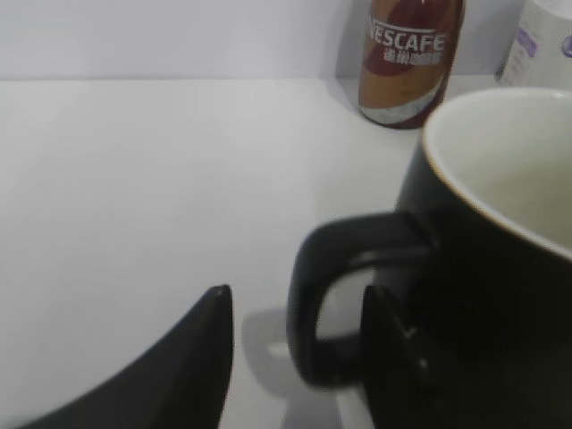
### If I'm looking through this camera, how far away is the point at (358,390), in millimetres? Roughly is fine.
147mm.

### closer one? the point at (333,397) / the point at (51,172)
The point at (333,397).

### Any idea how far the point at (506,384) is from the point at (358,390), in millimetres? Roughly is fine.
61mm.

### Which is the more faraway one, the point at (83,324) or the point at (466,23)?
The point at (466,23).

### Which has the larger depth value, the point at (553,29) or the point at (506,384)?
The point at (553,29).

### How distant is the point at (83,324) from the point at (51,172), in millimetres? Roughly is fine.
114mm.

